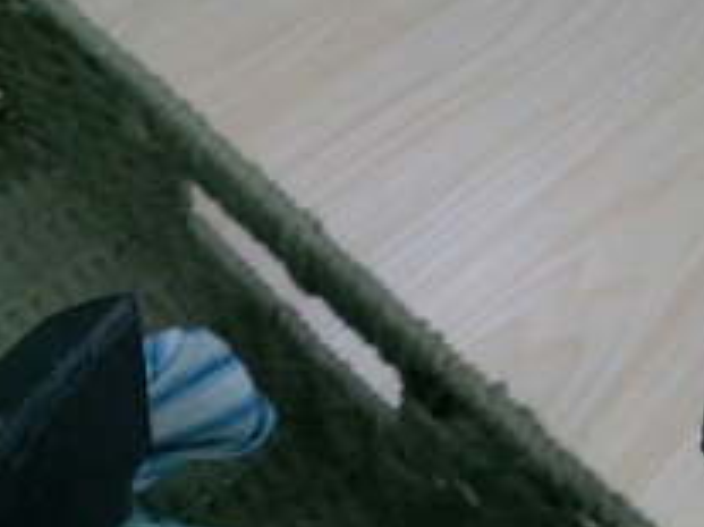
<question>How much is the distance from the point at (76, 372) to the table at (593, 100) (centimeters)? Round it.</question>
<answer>31</answer>
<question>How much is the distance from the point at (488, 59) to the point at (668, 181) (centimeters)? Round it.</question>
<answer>10</answer>
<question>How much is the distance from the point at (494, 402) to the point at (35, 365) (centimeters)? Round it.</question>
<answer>8</answer>
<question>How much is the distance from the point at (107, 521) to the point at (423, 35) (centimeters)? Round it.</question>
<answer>32</answer>
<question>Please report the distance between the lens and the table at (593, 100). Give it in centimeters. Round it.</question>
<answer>34</answer>
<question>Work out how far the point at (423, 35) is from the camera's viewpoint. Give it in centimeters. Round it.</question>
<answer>36</answer>
